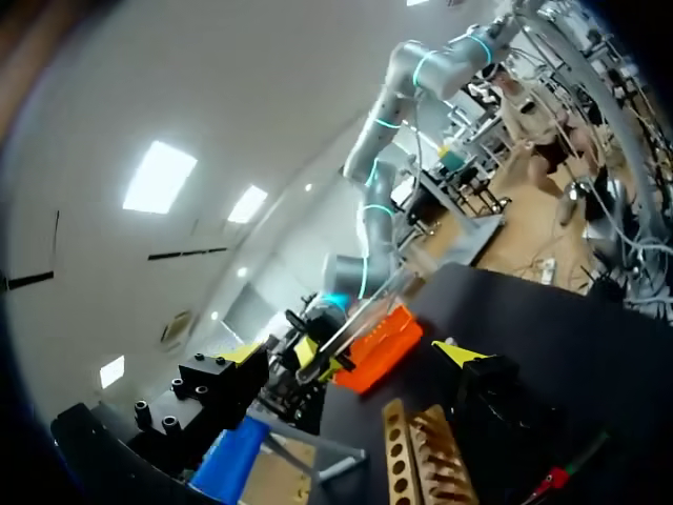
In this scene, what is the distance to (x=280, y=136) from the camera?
8.035 ft

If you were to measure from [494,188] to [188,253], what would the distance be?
4599mm

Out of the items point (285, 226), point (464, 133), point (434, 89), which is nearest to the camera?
point (434, 89)

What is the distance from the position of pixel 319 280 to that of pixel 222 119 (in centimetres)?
424.9

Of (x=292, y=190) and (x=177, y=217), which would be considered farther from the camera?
(x=292, y=190)

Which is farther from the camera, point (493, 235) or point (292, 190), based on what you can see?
point (292, 190)

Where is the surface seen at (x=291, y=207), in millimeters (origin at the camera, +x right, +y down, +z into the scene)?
(-1187, -1192, 4559)

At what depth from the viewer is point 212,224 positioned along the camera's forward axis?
2611 mm

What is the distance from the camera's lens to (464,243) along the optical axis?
236.8 cm

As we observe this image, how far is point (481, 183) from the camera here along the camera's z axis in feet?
7.18

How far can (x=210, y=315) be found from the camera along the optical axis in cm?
446.4

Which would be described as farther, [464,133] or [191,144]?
[464,133]

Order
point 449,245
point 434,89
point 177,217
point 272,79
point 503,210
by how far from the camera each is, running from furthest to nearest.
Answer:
point 449,245
point 503,210
point 177,217
point 272,79
point 434,89

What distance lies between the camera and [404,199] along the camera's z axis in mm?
4843

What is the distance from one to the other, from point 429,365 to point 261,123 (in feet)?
8.48

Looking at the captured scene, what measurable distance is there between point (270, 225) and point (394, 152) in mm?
3562

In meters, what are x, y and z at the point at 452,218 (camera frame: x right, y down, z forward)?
(1.906, -0.825, 3.689)

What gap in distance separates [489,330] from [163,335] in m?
4.54

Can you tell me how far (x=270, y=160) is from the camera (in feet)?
8.96

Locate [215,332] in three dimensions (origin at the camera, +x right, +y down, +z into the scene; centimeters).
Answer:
(-367.4, 191.9, 520.6)

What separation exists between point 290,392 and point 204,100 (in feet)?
8.35

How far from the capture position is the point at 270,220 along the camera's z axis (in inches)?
161.38

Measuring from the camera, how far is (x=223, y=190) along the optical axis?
2.32 metres
